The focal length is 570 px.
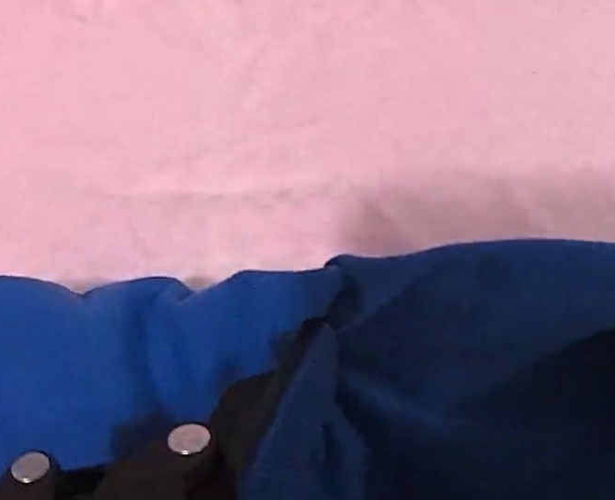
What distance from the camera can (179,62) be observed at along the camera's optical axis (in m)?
0.201

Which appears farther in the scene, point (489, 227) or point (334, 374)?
point (489, 227)

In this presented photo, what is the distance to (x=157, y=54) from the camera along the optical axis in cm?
20.6

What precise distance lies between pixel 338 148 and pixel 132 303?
0.075 meters

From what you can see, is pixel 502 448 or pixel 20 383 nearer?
pixel 502 448

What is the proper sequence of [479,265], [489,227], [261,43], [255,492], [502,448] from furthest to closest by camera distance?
[261,43] > [489,227] > [479,265] > [502,448] > [255,492]

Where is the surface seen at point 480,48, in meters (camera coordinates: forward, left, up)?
(0.174, -0.055, 0.066)

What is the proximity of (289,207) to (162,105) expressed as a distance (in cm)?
6.8

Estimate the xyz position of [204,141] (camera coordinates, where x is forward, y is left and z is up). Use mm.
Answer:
(180, 34, 33)

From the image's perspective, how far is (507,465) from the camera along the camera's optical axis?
9.4 centimetres

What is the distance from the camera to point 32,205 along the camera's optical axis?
0.186m

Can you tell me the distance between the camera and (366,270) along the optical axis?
0.121 meters

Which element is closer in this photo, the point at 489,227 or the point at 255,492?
the point at 255,492

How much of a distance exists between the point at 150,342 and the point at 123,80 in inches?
4.61

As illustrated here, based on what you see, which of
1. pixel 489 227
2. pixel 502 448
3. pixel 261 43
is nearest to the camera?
pixel 502 448

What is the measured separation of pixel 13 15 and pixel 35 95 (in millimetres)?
74

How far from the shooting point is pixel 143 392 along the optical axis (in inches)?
4.87

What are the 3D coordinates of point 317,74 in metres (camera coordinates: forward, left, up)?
(0.183, -0.002, 0.057)

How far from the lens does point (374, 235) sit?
0.488 feet

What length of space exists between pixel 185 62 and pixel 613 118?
0.149 meters

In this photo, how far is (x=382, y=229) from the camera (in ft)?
0.489

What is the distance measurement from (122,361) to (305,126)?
0.089 metres

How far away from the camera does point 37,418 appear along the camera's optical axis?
126 mm
